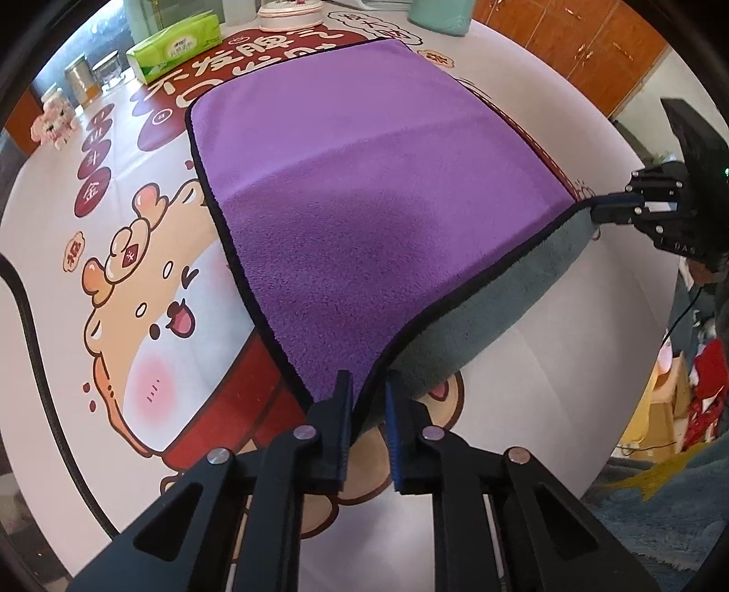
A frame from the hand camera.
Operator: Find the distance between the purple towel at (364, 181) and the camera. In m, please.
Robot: Approx. 0.173 m.
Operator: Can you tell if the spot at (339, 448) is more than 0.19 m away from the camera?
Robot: No.
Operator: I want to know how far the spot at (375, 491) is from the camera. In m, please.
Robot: Approx. 0.131 m.
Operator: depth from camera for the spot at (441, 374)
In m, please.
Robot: Approx. 0.140 m.
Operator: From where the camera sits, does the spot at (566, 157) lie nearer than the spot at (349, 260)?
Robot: No.
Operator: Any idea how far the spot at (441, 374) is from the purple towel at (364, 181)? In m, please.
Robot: Approx. 0.130 m.
